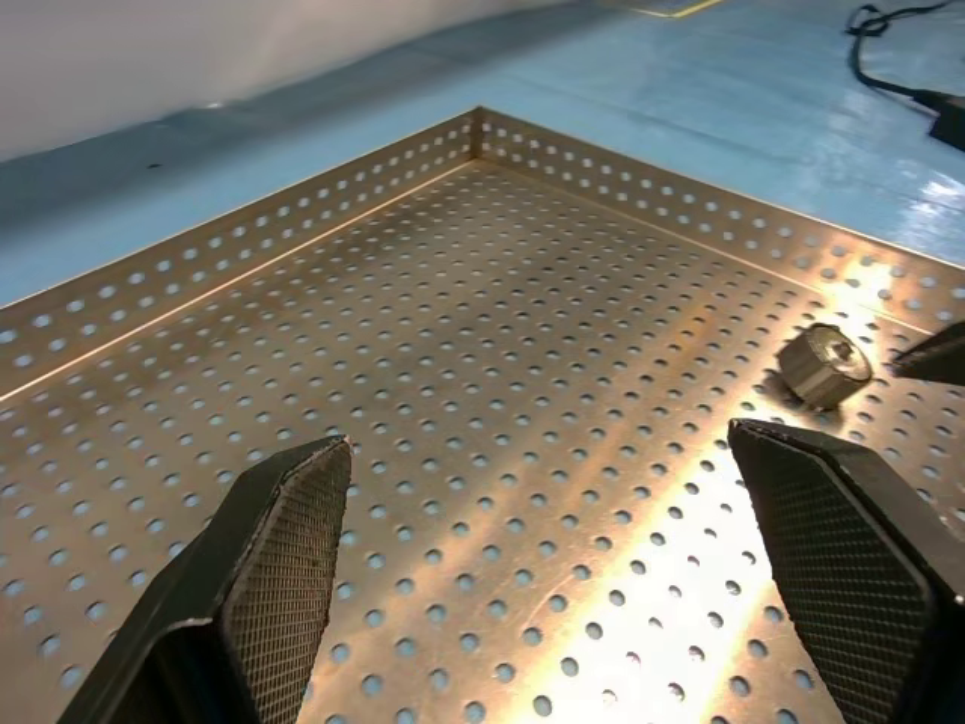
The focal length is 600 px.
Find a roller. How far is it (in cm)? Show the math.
Pixel: (824, 364)
Endpoints: (797, 335), (845, 399)
Span in the image = sqrt((845 - 797)**2 + (399 - 335)**2) = 80 px
True span ~ 3.6 cm
Distance = focal length * true span / span in the image = 600 * 3.6 / 80 = 27.0 cm
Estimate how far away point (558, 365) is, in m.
0.305
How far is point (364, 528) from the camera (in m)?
0.232
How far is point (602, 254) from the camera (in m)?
0.379
